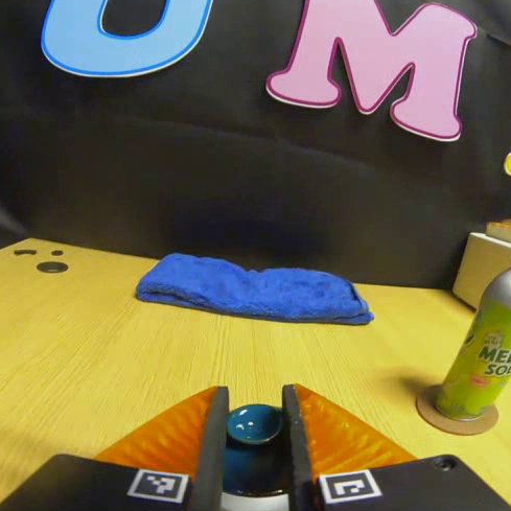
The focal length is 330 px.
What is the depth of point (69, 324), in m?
0.323
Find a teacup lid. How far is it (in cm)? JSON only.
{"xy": [254, 426], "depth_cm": 11.0}
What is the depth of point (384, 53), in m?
0.436
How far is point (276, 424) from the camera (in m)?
0.111
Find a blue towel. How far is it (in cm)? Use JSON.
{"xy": [254, 289], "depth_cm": 47.7}
